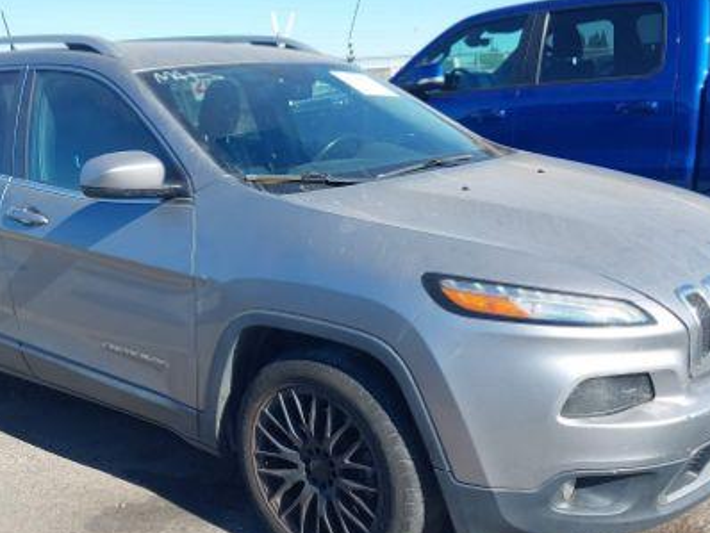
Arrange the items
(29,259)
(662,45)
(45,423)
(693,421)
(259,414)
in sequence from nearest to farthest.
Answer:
(693,421) < (259,414) < (29,259) < (45,423) < (662,45)

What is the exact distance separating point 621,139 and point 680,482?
3.85 meters

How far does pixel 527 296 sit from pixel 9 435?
297cm

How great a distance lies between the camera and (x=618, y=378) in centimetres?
265

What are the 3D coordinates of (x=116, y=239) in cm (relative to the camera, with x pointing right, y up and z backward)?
(-88, 10, -348)

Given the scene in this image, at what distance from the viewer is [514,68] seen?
6.82 metres

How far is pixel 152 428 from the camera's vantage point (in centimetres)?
456

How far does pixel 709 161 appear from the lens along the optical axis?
5977 millimetres

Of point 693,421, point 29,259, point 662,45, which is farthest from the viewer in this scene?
point 662,45

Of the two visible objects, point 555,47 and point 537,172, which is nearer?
point 537,172

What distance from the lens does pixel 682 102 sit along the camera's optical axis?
19.7ft

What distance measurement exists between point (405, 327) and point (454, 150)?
1.54m

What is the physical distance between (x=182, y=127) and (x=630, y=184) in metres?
1.75

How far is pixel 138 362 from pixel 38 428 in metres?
1.41

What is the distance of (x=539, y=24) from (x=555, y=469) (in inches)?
186

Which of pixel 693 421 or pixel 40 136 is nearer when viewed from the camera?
pixel 693 421

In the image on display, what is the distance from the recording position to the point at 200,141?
346 cm

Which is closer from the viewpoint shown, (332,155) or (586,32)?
(332,155)

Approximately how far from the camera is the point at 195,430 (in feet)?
11.3

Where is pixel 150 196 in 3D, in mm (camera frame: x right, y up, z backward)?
(-730, 249, -3365)

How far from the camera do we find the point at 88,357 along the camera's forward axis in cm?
374

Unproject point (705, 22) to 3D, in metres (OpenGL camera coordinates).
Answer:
(2.17, 1.51, -6.09)

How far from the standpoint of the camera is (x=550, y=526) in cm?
273
